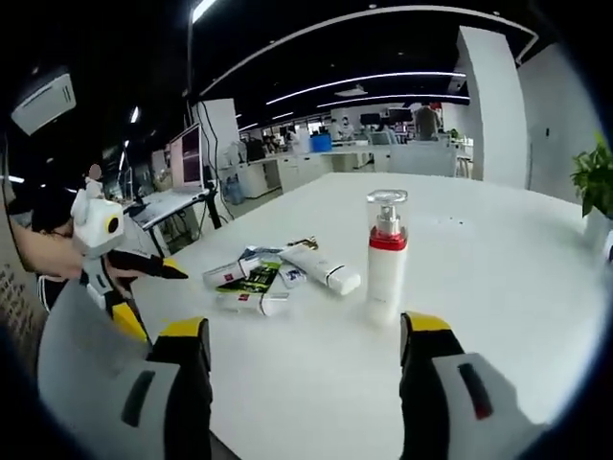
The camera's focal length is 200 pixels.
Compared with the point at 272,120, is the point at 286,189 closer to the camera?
yes
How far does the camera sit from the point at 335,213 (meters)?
0.60
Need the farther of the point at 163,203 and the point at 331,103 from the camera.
point at 331,103
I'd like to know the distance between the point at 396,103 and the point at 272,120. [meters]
3.51
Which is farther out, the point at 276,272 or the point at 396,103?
point at 396,103
